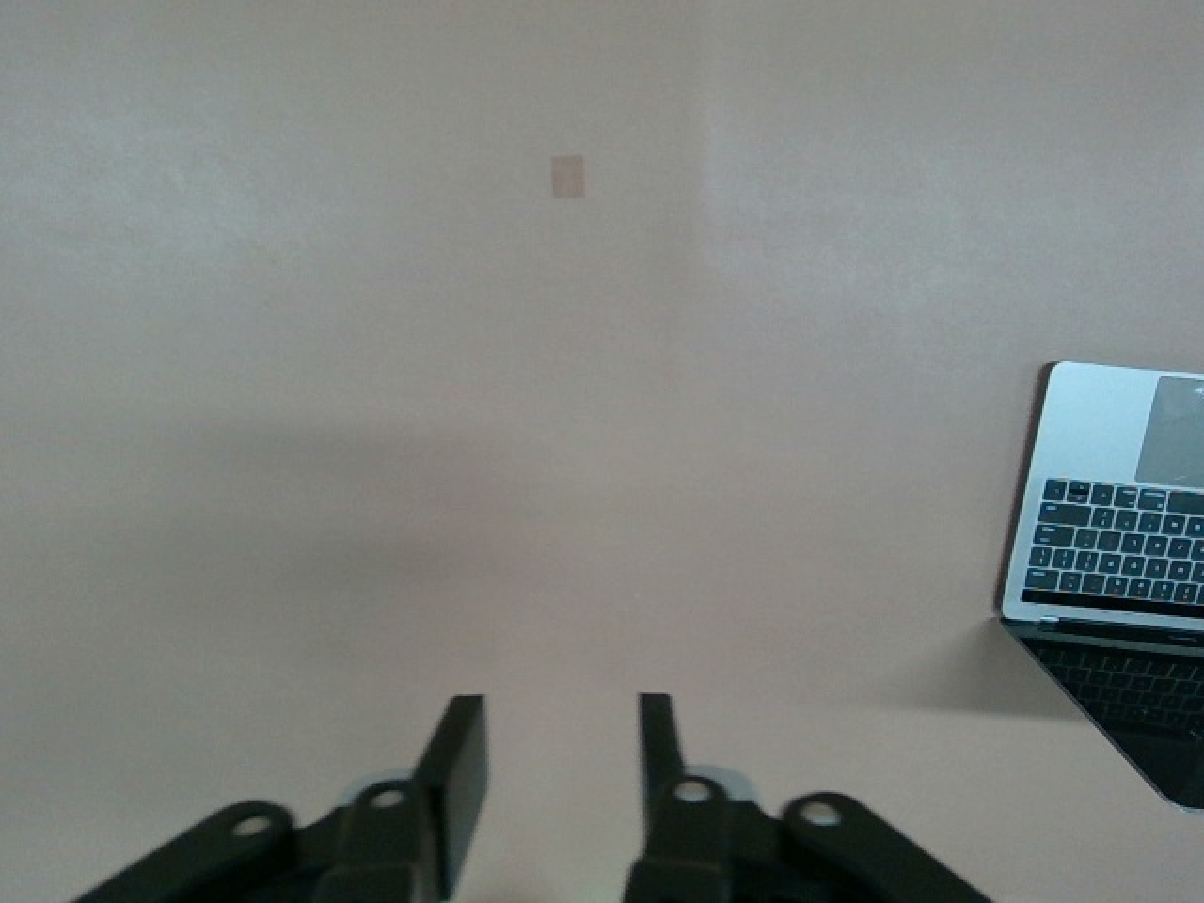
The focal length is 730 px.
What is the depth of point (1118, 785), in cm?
62.5
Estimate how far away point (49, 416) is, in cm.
58.1
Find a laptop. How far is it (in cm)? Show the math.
Location: (1101, 601)
Edges: (1102, 365), (1102, 728)
Size in the image = 728 - 365 = 363 px
Physical size ≈ 26.8 cm
Distance = focal length · physical size / size in the image = 730 · 26.8 / 363 = 53.9 cm
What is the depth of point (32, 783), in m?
0.644
